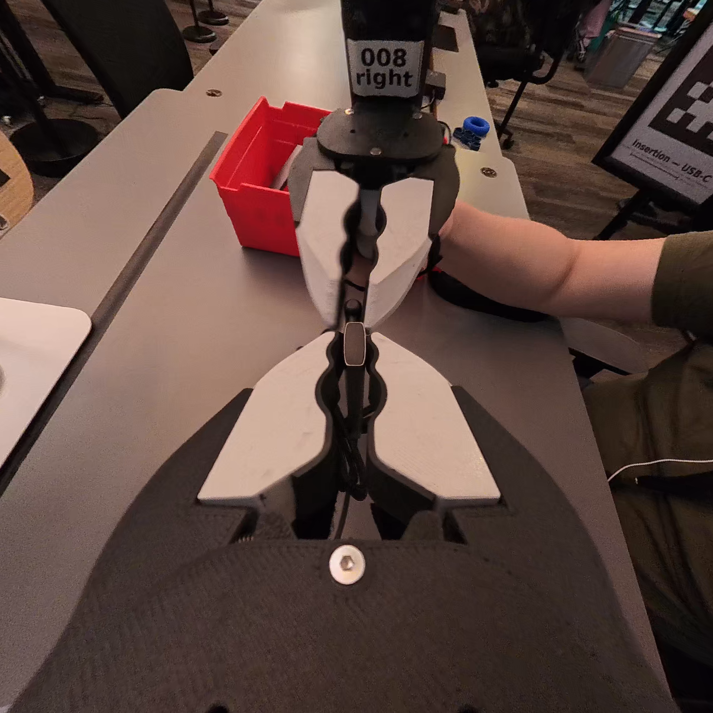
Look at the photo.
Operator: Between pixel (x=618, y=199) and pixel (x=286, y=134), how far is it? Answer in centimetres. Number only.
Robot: 252.7
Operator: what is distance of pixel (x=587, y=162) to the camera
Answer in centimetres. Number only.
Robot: 221.2
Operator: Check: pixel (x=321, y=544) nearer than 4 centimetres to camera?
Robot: no
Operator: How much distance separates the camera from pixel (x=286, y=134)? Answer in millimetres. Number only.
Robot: 463
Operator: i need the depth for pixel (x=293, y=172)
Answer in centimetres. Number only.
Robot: 16.4
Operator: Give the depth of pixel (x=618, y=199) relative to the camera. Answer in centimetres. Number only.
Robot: 201.1
